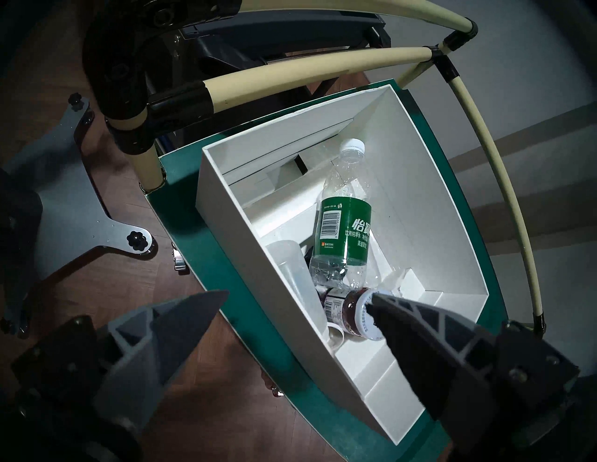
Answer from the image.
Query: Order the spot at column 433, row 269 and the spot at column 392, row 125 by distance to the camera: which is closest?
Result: The spot at column 392, row 125.
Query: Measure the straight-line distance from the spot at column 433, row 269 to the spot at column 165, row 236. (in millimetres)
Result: Around 974 mm.
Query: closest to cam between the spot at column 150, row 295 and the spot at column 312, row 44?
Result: The spot at column 312, row 44.
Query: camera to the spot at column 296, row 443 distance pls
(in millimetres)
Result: Around 992 mm.
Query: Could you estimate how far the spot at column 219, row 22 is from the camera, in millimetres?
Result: Around 197 mm.
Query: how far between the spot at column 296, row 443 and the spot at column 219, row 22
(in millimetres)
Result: Around 1532 mm.
